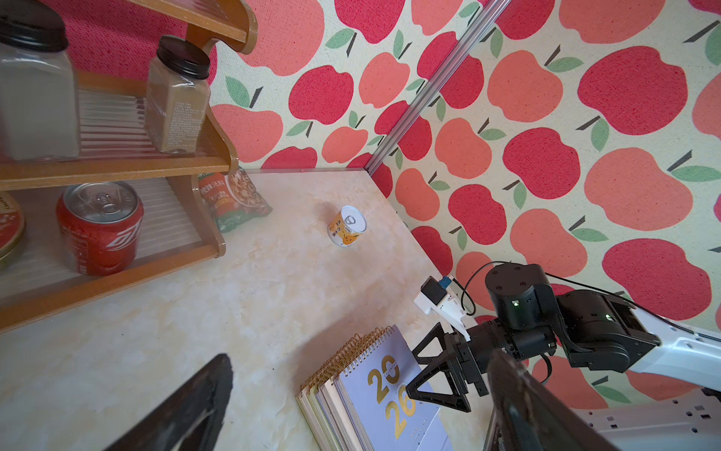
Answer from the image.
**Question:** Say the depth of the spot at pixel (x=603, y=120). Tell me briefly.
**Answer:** 23.0 inches from the camera.

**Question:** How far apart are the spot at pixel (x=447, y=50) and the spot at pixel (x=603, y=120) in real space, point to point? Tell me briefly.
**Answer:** Close to 16.4 inches.

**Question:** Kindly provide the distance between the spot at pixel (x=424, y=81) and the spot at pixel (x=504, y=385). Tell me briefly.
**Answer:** About 33.4 inches, straight-line.

